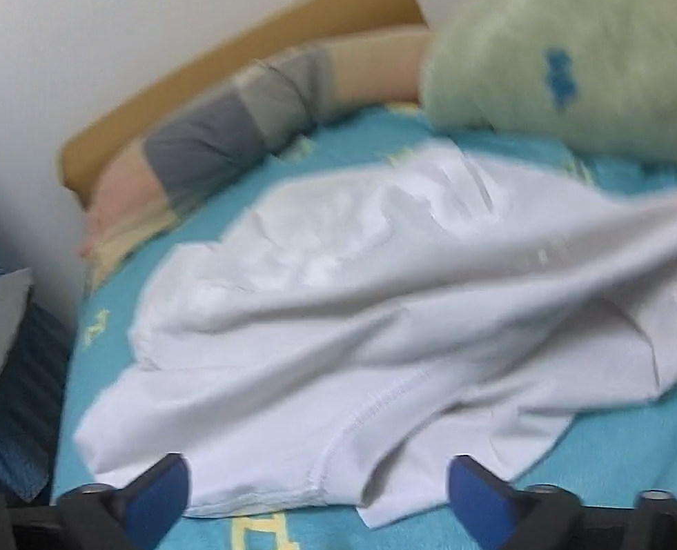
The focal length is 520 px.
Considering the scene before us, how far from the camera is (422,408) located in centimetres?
25.0

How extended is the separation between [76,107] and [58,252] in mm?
364

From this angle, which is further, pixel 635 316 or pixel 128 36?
pixel 128 36

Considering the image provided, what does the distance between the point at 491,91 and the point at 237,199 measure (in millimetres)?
364

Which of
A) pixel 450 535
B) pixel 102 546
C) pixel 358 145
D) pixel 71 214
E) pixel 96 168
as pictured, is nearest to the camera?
pixel 102 546

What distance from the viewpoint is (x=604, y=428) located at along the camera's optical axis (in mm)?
213

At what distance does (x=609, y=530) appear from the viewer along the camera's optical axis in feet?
0.262

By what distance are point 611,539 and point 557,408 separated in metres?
0.154

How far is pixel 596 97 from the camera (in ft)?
1.273

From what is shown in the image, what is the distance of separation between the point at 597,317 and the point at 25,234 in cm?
126.6

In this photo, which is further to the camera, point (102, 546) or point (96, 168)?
point (96, 168)

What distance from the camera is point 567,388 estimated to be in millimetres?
227

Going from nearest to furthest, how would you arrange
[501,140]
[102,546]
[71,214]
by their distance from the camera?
[102,546] → [501,140] → [71,214]

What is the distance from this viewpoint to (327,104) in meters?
0.753

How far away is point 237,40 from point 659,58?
905mm

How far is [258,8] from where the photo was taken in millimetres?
1068

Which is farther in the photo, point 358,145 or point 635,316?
point 358,145

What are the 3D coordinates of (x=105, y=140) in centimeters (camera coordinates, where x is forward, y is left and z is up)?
(97.0, 47.4, 28.8)

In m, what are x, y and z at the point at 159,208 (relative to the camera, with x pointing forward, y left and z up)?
(0.708, 0.254, 0.099)

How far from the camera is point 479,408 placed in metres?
0.248

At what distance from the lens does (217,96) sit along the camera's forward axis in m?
0.794

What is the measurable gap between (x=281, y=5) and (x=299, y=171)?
64.5cm

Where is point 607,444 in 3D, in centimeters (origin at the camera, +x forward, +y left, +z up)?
(20.6, -12.5, -7.5)
